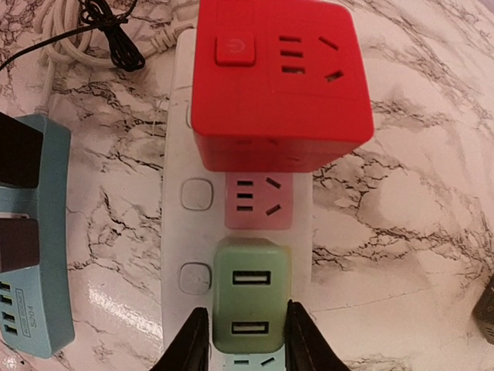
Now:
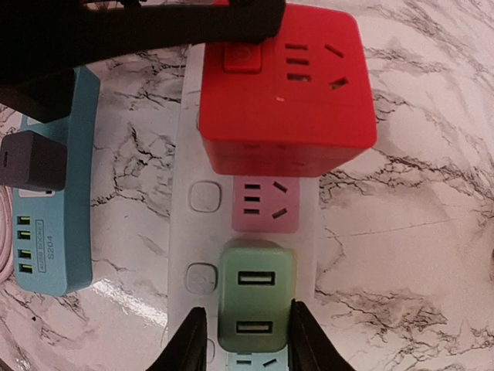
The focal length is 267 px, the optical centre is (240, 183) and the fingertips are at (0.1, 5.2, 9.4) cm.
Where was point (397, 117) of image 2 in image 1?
[390, 183]
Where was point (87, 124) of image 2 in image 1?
[59, 181]
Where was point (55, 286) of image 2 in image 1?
[41, 350]
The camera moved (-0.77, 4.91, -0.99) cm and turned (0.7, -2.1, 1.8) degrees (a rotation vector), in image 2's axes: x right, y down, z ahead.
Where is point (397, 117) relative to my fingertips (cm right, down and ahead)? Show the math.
In image 1: (390, 183)
Lens distortion: too large to triangulate
Depth by eye ≈ 17.5 cm
Right of the camera ≈ 12.0 cm
Down from the camera ≈ -5.1 cm
Offset = (right, down, depth) - fingertips = (12.0, -5.1, 17.5) - (0.1, 5.2, 9.4) = (11.9, -10.3, 8.1) cm
Between the fingers? no
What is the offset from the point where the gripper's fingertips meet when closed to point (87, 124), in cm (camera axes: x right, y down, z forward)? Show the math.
In image 1: (59, 181)
Lens distortion: too large to triangulate
Depth by eye ≈ 16.2 cm
Right of the camera ≈ -10.7 cm
Down from the camera ≈ -4.1 cm
Offset = (right, down, depth) - fingertips = (-10.7, -4.1, 16.2) - (0.1, 5.2, 9.4) = (-10.8, -9.3, 6.8) cm
Between the fingers? no
